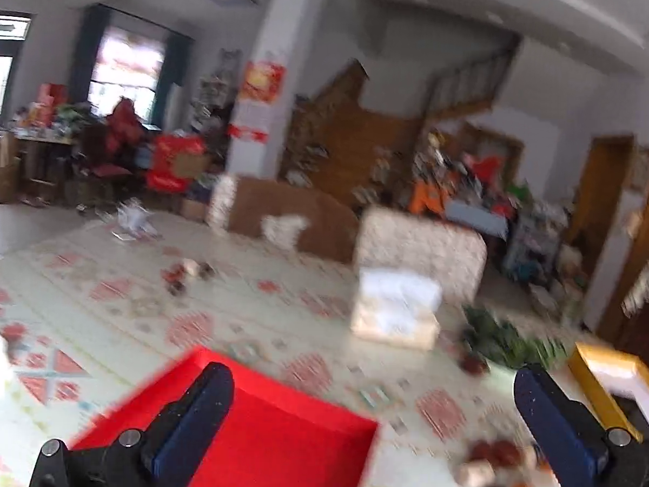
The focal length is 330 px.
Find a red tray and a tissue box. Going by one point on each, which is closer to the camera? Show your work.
Red tray: pixel (281, 470), depth: about 26.7 cm
Tissue box: pixel (380, 321), depth: about 53.1 cm
Depths: 26.7 < 53.1
Closer: red tray
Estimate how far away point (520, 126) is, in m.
4.417
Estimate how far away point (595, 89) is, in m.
3.284
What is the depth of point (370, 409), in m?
0.388
